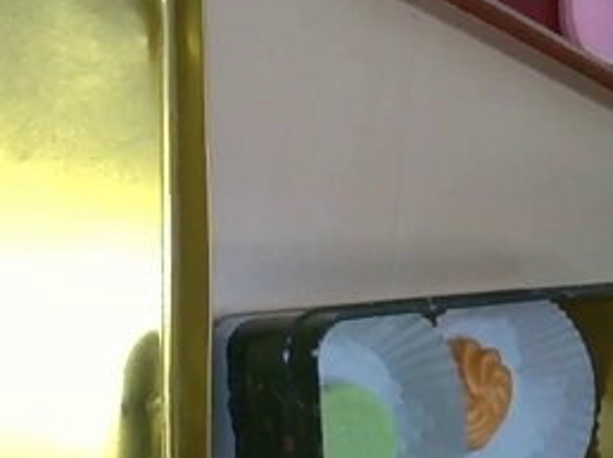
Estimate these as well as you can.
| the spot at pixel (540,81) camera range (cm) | 40.7 |
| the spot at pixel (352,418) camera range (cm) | 30.5 |
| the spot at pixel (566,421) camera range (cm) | 37.2 |
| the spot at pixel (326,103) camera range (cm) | 33.2 |
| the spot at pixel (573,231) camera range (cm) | 41.5 |
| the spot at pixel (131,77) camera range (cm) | 28.3 |
